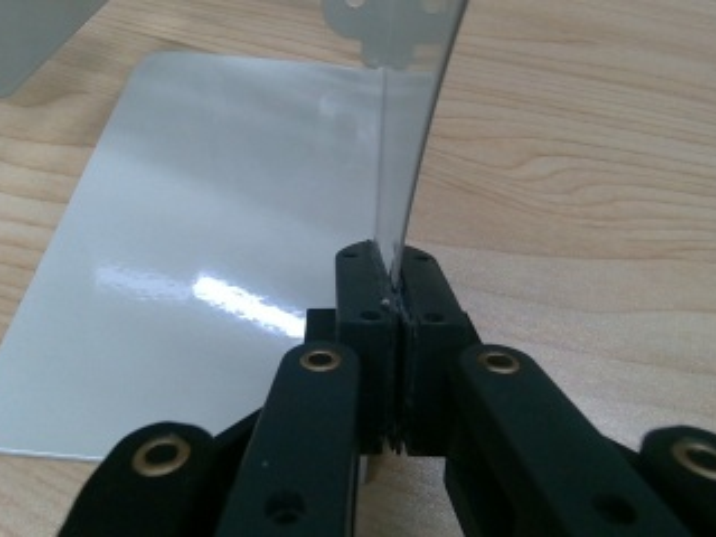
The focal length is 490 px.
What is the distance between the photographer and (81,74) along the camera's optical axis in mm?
164

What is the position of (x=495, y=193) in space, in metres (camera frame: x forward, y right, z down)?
(0.145, 0.040, -0.022)

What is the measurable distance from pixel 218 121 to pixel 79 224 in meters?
0.053

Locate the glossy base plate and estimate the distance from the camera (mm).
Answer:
(171, 258), 125 mm

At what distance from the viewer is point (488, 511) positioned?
0.208 ft

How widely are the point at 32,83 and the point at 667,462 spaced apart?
0.198 m

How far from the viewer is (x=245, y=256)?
12.7 centimetres

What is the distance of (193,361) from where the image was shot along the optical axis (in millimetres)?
111

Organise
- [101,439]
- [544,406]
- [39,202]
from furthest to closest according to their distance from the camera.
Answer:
1. [39,202]
2. [101,439]
3. [544,406]

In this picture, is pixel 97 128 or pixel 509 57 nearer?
pixel 97 128

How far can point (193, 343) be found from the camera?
0.113 m

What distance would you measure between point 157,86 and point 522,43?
135 mm

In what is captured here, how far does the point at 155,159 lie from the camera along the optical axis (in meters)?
0.143

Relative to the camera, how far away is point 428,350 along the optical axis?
75 millimetres

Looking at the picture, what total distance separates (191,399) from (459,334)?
64 mm

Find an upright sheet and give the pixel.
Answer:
[417,124]

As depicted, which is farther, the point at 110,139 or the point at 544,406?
the point at 110,139

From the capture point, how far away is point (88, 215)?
5.16 inches

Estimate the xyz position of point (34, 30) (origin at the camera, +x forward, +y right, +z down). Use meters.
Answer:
(0.149, -0.102, -0.075)
